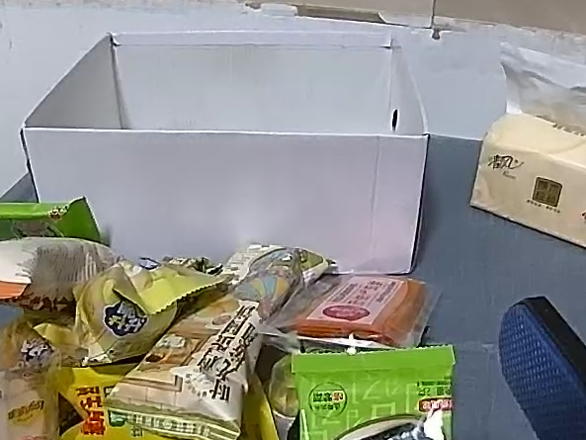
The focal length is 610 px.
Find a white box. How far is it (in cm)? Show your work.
Position in the image: (210, 144)
Edges: (23, 143), (425, 153)
Apparent size = sqrt((425 - 23)^2 + (153 - 143)^2) = 402 px
Physical size: about 28.1 cm
Depth = focal length * physical size / apparent size = 610 * 28.1 / 402 = 42.6 cm
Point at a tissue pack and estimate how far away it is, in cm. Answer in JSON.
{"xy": [545, 176], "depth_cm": 44.1}
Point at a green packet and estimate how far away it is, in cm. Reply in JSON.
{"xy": [376, 412], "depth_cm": 25.1}
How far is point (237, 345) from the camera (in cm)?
31.3
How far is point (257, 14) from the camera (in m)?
0.631
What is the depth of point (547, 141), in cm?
44.5
